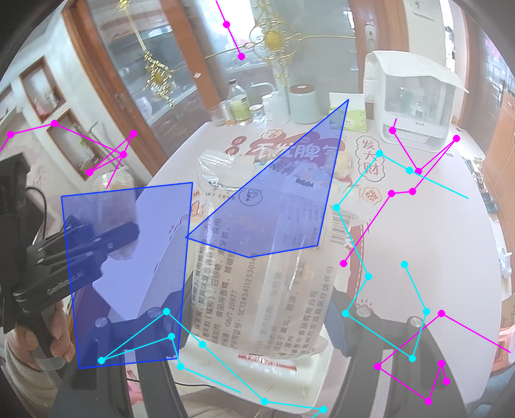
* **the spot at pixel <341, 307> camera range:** 8.0 centimeters.
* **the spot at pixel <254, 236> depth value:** 9.0 centimeters.
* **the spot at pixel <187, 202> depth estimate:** 53.1 centimeters.
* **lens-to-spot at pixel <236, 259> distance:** 8.9 centimeters.
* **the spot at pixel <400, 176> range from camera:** 40.3 centimeters.
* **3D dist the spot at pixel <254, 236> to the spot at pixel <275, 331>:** 4.9 centimeters.
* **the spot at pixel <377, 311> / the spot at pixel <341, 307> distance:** 26.9 centimeters.
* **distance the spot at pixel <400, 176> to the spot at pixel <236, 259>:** 50.8 centimeters.
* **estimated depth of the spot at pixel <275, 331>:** 8.7 centimeters.
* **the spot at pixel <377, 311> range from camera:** 26.2 centimeters.
